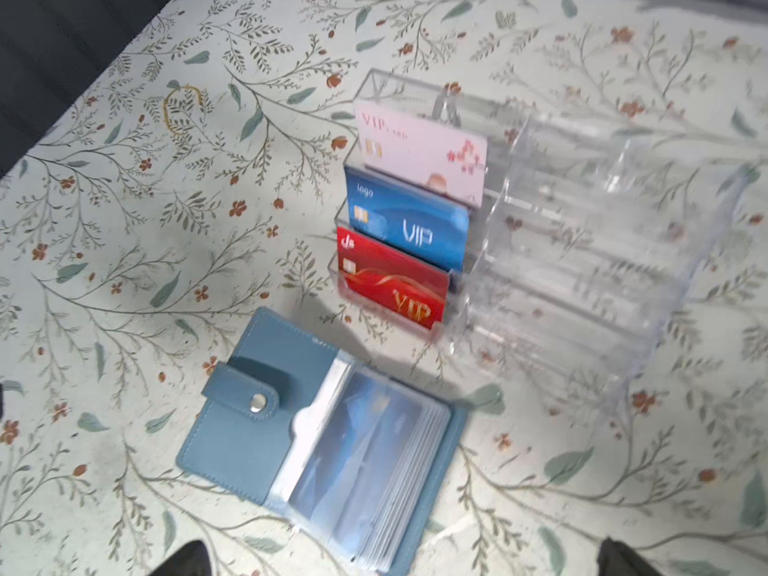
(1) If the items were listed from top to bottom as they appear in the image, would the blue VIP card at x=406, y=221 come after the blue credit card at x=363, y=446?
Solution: no
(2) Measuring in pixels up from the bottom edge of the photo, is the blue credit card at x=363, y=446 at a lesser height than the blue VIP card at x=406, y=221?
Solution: yes
